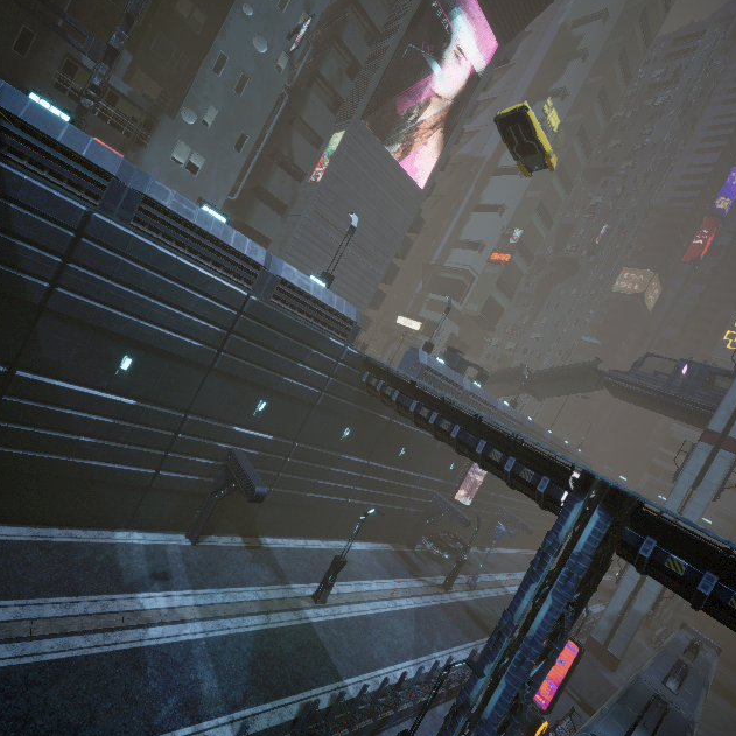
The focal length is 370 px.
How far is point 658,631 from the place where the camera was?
1549 inches

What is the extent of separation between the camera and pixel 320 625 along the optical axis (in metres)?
17.2

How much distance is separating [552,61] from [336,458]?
67521 mm

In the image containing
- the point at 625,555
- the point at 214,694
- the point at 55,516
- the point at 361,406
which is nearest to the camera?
the point at 625,555

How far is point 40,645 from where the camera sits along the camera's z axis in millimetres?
10894

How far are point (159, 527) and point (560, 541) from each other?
17.1 metres

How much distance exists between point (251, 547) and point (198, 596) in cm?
474

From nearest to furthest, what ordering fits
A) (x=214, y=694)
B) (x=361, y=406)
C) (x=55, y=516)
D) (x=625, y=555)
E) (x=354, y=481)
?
(x=625, y=555), (x=214, y=694), (x=55, y=516), (x=361, y=406), (x=354, y=481)

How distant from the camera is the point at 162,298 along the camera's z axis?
47.2ft

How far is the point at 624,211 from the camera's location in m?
61.2

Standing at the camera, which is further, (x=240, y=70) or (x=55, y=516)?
(x=240, y=70)

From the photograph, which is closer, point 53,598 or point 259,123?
point 53,598

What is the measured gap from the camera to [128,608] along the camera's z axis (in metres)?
13.4

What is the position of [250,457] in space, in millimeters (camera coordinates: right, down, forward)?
(-6007, 4580, 19028)

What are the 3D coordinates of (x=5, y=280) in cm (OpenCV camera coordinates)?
(-1141, -275, 1169)

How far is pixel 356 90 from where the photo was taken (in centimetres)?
2896

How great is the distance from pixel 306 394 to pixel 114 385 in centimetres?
845

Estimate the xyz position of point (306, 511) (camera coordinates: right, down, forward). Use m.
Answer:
(-3.78, 8.79, 22.87)

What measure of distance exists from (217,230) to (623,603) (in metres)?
36.7

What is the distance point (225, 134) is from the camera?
24573 mm

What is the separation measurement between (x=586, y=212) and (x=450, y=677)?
225 feet

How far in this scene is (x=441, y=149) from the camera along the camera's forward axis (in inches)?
1343

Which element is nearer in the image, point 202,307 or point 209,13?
point 202,307
